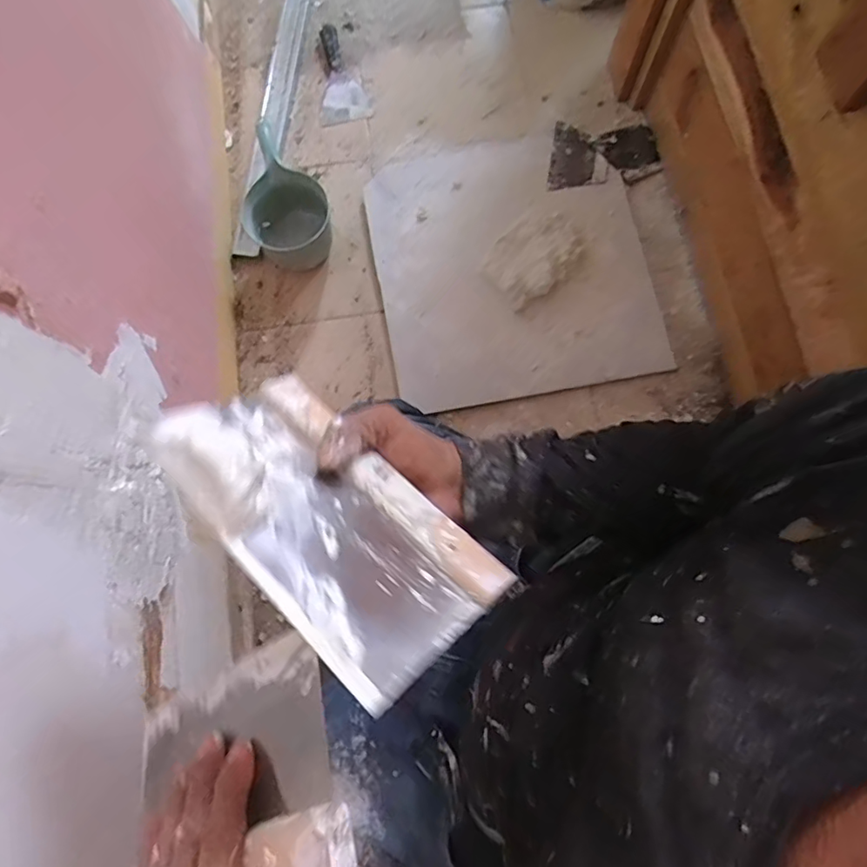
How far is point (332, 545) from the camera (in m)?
0.276
